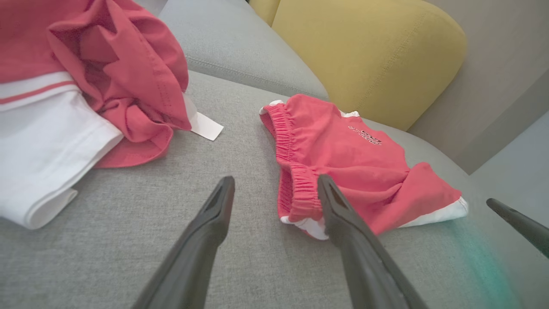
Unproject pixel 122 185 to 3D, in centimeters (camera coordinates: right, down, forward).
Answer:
(-11.1, 1.5, 15.0)

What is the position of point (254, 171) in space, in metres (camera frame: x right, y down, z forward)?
(-0.020, 0.008, 0.211)

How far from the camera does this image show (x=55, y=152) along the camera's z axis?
0.131 m

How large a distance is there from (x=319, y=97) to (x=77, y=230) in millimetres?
658

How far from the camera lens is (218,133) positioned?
8.95 inches

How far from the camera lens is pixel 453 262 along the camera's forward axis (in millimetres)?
240

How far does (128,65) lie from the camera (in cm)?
15.4

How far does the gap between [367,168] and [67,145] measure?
0.864 feet

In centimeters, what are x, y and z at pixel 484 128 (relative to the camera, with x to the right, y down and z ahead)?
(63.8, -11.0, 61.1)

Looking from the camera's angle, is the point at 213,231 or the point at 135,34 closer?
the point at 213,231

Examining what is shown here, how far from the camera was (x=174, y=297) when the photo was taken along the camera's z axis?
5.4 centimetres

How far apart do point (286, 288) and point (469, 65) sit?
35.63 inches

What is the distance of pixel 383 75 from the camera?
1.983ft

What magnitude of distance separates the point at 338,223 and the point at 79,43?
22.3 cm

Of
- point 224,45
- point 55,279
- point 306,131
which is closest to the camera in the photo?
point 55,279

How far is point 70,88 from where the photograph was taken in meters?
0.150

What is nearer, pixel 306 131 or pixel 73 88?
pixel 73 88

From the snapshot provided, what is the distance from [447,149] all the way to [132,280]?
89.2 cm

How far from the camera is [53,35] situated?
136 millimetres

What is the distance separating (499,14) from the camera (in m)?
0.588

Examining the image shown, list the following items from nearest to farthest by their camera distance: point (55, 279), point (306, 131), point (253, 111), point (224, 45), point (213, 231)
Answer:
point (213, 231)
point (55, 279)
point (306, 131)
point (253, 111)
point (224, 45)

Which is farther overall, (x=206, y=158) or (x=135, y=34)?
(x=206, y=158)

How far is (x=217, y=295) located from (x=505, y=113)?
0.866 m
